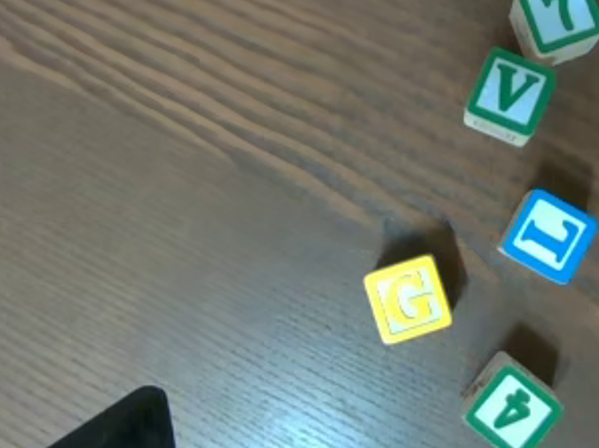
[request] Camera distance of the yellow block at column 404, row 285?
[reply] 10.7 inches
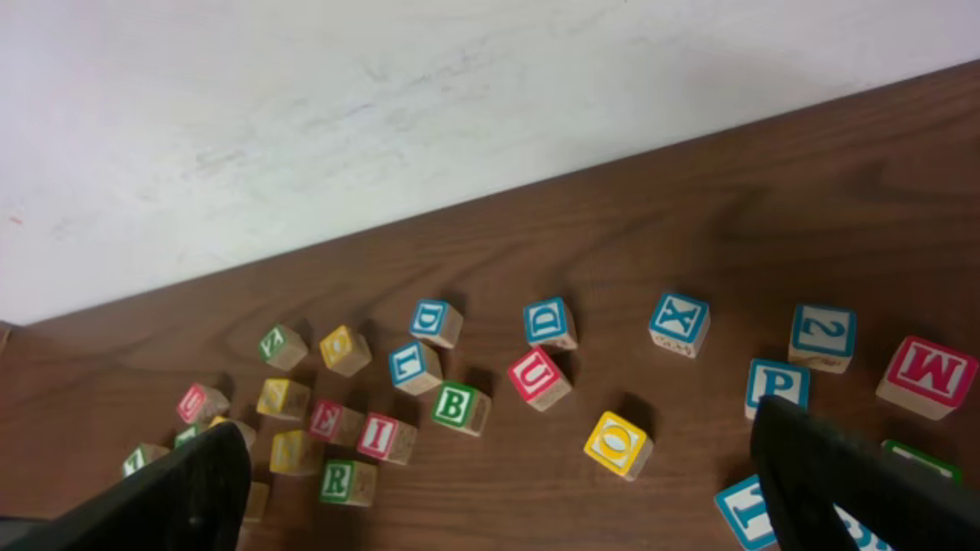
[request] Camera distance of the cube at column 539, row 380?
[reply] 13.6 inches
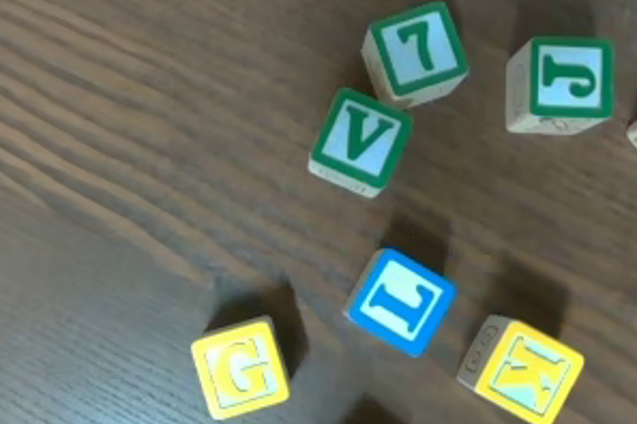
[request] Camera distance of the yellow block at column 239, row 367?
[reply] 10.0 inches
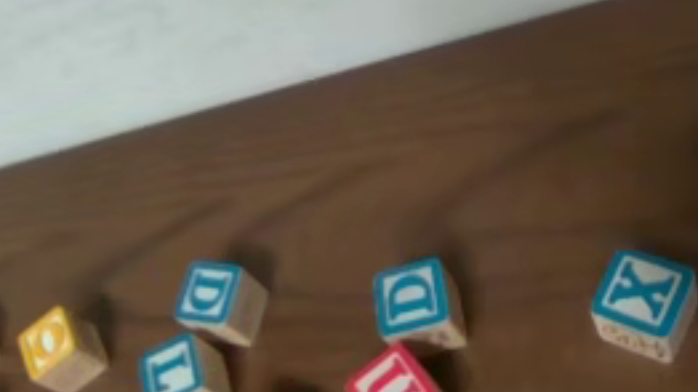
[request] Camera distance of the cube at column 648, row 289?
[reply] 12.7 inches
